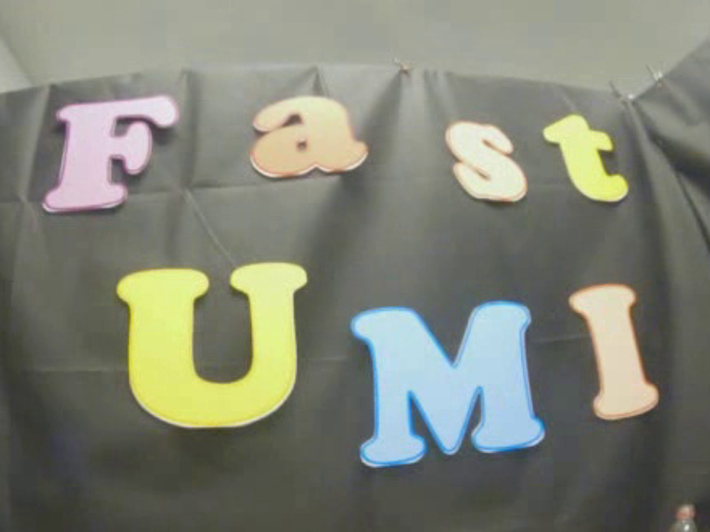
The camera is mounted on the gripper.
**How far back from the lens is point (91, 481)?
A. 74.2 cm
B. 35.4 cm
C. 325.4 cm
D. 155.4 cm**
A

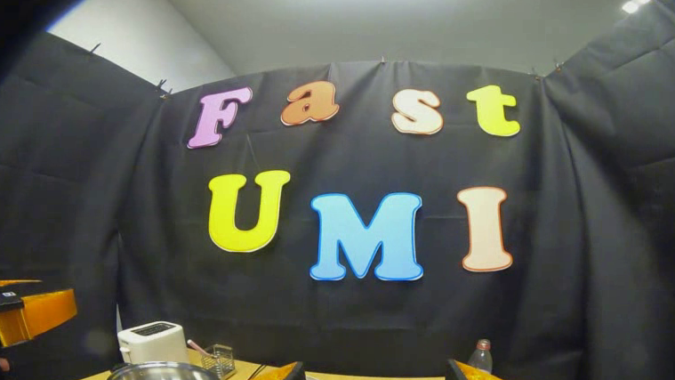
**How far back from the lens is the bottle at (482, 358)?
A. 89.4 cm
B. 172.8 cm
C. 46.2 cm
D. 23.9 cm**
C

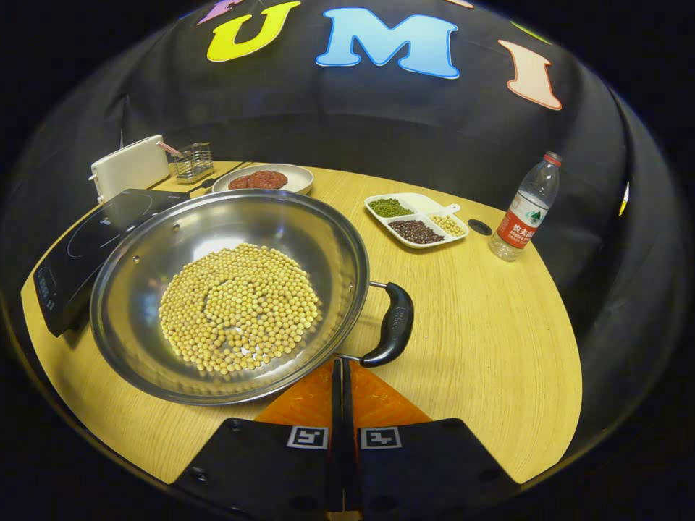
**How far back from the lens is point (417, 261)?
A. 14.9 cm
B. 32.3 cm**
B

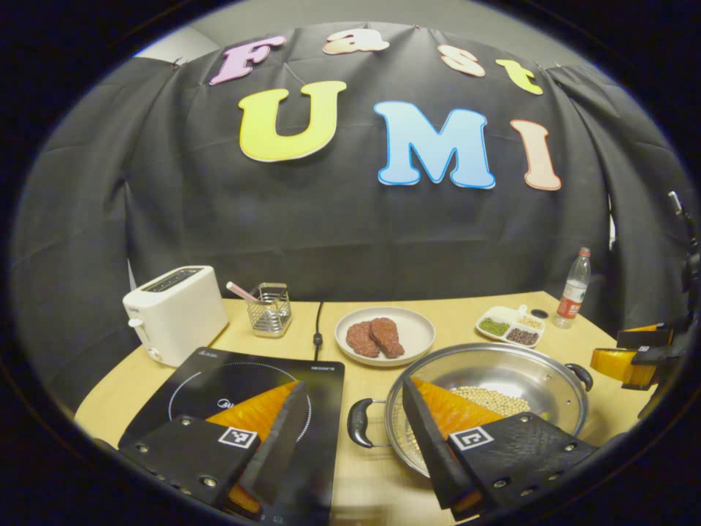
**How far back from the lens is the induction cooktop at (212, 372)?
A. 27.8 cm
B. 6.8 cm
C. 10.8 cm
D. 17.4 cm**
A

